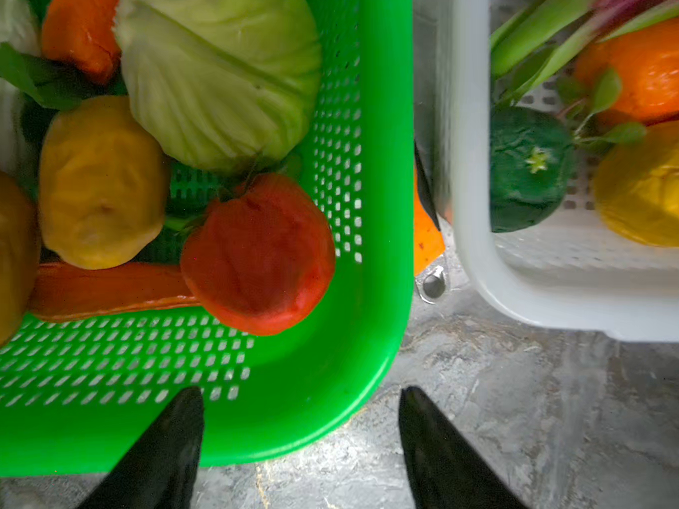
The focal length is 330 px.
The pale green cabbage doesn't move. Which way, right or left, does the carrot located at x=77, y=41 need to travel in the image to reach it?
right
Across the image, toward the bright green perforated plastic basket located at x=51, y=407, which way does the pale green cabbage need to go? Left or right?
left
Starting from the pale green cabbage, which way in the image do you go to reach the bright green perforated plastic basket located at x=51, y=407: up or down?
down
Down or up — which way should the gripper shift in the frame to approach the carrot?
up
